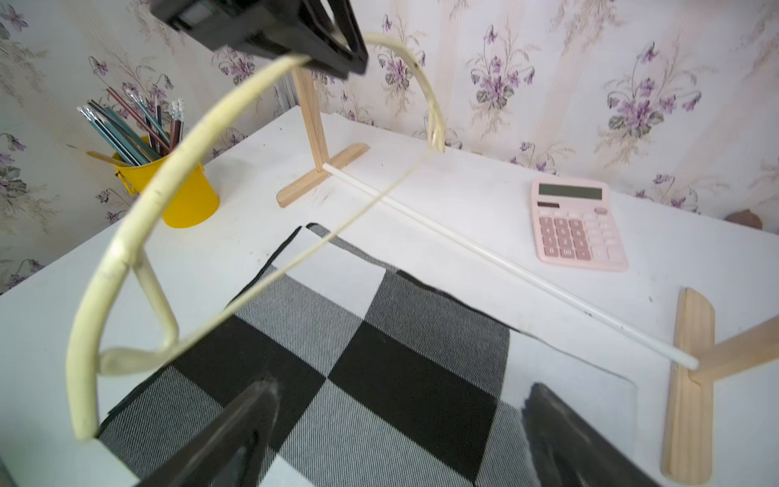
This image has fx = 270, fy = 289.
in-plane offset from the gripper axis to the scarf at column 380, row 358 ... left by 1.5 cm and down by 16.3 cm
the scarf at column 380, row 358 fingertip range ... 23.0 cm
